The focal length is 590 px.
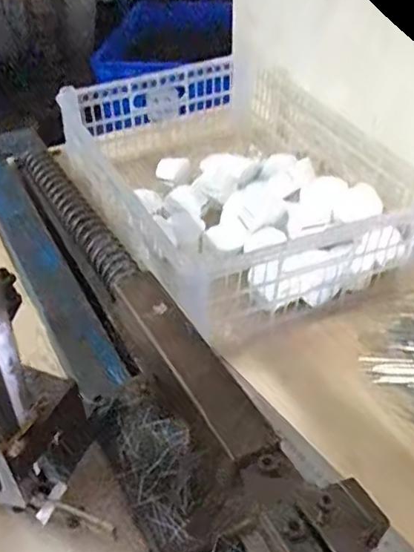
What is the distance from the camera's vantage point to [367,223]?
552mm

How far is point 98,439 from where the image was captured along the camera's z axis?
417 millimetres

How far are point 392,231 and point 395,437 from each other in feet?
0.620

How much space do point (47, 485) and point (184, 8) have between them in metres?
1.541

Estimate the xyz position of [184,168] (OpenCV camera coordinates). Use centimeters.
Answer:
(-2.8, -12.8, 72.8)

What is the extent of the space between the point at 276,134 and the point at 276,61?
9.0 cm

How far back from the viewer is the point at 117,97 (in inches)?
29.79

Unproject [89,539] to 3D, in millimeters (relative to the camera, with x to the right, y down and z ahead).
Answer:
(-87, 195, 418)

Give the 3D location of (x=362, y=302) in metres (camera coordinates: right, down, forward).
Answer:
(0.154, 0.027, 0.605)

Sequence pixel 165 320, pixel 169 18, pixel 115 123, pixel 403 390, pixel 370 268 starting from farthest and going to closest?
pixel 169 18
pixel 115 123
pixel 370 268
pixel 403 390
pixel 165 320

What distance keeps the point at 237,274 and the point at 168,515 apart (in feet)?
0.710

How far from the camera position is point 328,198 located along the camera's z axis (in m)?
0.665

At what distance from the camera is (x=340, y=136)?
0.774m

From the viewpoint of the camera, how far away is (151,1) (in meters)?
1.575

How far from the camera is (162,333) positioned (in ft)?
1.201

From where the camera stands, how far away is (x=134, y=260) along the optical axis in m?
0.418

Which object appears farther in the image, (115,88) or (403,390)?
(115,88)

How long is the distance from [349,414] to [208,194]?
30.0 cm

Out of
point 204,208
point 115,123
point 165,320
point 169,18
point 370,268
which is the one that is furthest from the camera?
point 169,18

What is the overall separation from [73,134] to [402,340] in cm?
47.7

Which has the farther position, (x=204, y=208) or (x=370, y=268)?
(x=204, y=208)

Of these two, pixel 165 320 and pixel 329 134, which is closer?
pixel 165 320

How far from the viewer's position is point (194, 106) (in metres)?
0.824
